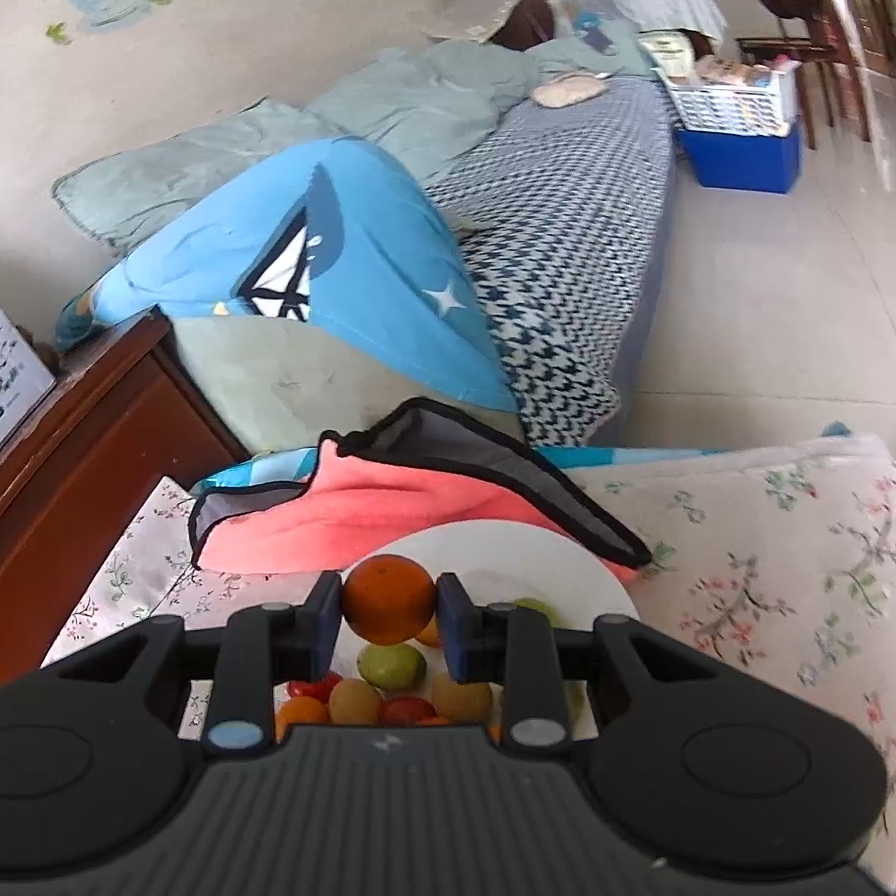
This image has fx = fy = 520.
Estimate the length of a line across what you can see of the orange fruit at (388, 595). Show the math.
True span ≈ 2.5 cm
Opposite edges: (388, 555), (388, 645)
Span in the image = 645 - 555 = 90 px
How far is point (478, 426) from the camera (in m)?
0.354
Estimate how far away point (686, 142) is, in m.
1.112
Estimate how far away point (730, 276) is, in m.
0.862
